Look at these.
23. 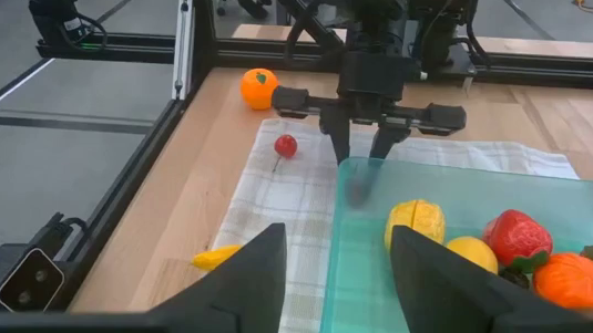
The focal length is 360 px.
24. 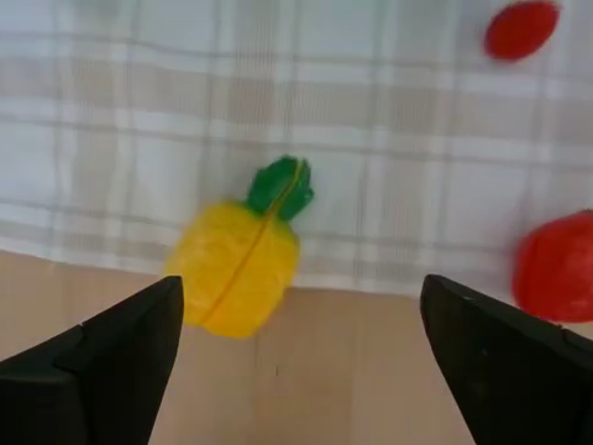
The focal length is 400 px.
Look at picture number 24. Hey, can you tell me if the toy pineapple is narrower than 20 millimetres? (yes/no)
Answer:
no
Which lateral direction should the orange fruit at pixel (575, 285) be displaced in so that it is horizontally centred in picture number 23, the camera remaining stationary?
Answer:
left
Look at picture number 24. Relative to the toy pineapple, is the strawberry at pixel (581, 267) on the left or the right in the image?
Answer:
right
